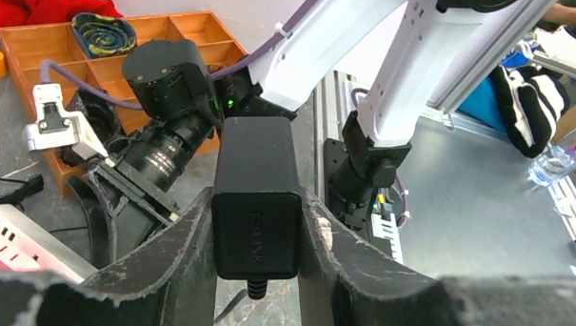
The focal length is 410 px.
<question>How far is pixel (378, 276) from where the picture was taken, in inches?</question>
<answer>around 2.9 in</answer>
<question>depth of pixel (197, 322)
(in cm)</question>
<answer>around 8.6 cm</answer>
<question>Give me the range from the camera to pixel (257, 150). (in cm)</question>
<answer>around 13.6 cm</answer>
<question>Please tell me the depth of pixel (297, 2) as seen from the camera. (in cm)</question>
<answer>around 72.9 cm</answer>
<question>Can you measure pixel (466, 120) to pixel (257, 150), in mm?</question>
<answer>around 873 mm</answer>
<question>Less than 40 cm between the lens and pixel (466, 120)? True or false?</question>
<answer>false</answer>
